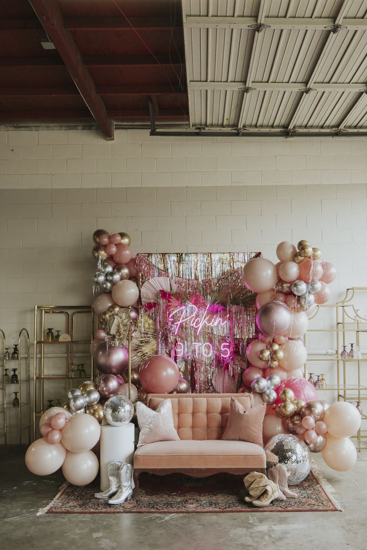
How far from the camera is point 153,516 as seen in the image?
386 cm

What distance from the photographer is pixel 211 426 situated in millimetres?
4848

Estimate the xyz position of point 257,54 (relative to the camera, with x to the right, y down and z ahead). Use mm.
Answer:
(662, -1972, 4328)

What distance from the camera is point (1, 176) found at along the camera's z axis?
248 inches

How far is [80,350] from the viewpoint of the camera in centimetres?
617

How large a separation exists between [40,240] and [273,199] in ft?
10.1

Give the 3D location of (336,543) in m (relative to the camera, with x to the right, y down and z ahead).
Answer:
(1.06, 1.87, 3.37)

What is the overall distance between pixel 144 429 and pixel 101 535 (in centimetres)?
115

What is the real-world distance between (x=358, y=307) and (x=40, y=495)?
4.26 meters

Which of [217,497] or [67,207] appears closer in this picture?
[217,497]

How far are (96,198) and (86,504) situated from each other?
3.67 m

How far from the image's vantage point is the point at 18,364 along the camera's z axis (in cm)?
607

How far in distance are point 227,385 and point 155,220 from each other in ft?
7.43

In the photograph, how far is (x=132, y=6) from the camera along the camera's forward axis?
13.9 ft

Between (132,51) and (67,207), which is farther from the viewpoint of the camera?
(67,207)

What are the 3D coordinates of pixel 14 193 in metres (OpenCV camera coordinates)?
(-2.22, -1.06, 6.33)

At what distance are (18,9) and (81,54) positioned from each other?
30.6 inches

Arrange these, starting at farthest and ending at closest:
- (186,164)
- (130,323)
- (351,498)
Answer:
(186,164)
(130,323)
(351,498)

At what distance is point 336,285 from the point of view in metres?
6.19

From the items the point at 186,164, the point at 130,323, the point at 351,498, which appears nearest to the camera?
the point at 351,498

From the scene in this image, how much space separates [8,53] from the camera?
16.1 ft

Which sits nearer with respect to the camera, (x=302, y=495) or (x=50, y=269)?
(x=302, y=495)

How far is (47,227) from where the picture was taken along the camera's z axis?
20.7 ft
